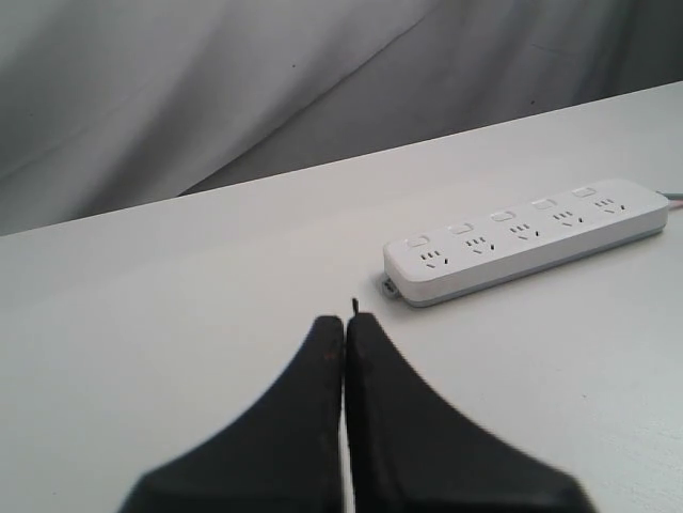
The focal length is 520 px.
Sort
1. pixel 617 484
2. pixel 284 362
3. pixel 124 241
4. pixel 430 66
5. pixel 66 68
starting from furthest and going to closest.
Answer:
pixel 430 66 > pixel 66 68 > pixel 124 241 > pixel 284 362 > pixel 617 484

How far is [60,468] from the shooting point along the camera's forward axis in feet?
1.10

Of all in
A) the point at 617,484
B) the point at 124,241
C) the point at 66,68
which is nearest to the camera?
the point at 617,484

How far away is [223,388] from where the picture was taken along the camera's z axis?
1.221 feet

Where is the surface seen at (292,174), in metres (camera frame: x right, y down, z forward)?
(-0.060, -0.075, 0.674)

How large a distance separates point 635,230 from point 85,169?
79.9cm

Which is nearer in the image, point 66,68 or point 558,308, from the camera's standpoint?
point 558,308

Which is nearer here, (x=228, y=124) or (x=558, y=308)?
(x=558, y=308)

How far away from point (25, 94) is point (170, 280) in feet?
1.62

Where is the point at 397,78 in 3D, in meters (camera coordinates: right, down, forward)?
(0.109, -0.289, 0.989)

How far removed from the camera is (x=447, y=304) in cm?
41.3

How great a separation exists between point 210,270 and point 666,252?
0.40 meters

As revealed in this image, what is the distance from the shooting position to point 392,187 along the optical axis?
1.977ft

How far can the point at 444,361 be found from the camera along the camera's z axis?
362 millimetres

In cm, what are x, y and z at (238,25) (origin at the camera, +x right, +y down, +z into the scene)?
(-16.2, -33.3, 84.9)

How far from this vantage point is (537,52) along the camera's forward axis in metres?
1.06

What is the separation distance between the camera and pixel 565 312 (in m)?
0.39

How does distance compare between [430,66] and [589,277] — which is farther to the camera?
[430,66]

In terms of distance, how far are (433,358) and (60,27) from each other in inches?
28.71

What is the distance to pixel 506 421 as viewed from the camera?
1.037 feet

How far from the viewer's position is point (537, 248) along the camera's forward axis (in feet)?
1.36

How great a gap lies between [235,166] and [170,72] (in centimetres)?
19.4

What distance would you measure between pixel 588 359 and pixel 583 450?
0.07m
